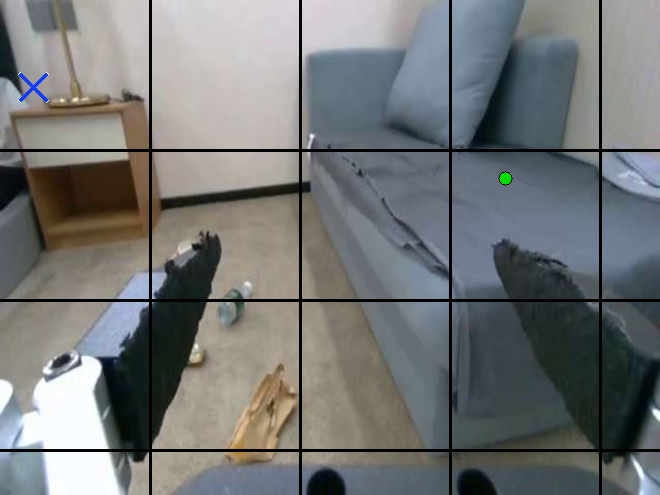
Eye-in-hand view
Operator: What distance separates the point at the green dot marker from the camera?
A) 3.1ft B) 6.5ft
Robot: A
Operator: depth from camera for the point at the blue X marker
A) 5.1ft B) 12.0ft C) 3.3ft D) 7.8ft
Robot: A
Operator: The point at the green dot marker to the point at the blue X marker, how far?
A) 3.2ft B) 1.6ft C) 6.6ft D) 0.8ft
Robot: C
